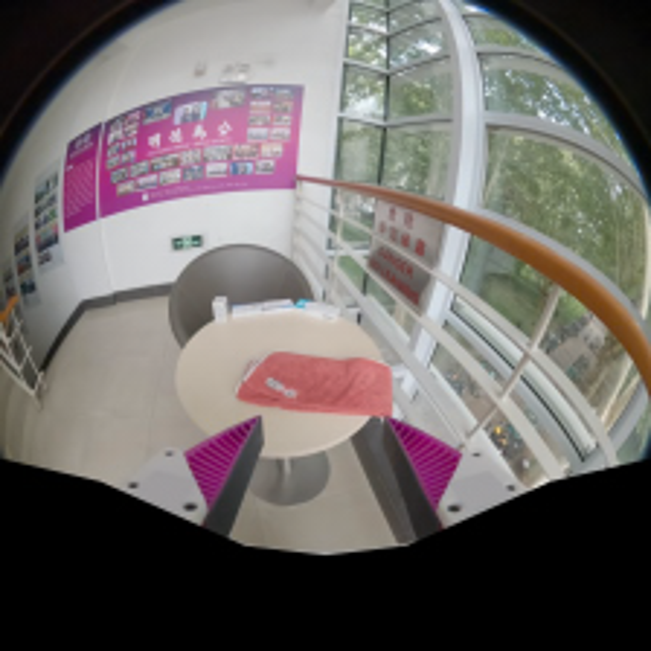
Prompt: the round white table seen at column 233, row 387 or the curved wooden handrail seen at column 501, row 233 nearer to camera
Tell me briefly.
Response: The curved wooden handrail, I think.

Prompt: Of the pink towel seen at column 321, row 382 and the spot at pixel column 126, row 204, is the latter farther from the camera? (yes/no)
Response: Yes

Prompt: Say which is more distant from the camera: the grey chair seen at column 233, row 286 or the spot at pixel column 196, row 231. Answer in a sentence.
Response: The spot at pixel column 196, row 231 is the more distant one.

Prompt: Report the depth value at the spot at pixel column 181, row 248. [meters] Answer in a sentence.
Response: The depth is 2.25 m.

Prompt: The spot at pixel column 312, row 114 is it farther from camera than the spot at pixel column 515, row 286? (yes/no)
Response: Yes

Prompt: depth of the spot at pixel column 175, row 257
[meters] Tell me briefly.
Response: About 2.28 m from the camera.

